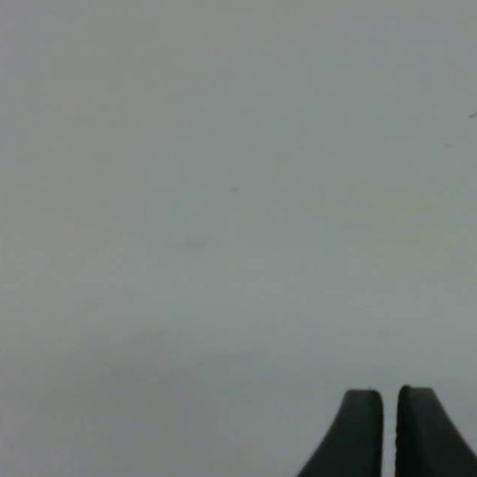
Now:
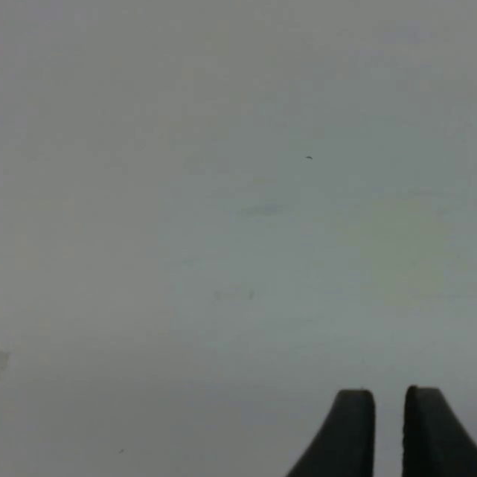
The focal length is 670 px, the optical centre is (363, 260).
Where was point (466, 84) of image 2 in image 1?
[389, 116]
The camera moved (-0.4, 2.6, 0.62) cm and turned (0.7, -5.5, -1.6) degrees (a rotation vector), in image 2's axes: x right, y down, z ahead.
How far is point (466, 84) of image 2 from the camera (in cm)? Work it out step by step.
In image 1: (389, 116)
Lens distortion: small
With the camera's turn undone = (389, 116) rotated by (-0.7, 5.5, 1.6) degrees = (458, 125)
Disparity in y = 125 - 84 = 41 px
Pixels from centre = 125 - 260 = -135 px
Depth = (focal length * move down - pixels from centre * move ahead) / disparity = (670 * 2.6 - (-135) * 0.62) / 41 = (1742 - (-83.7)) / 41 = 1825.7 / 41 = 44.5 cm
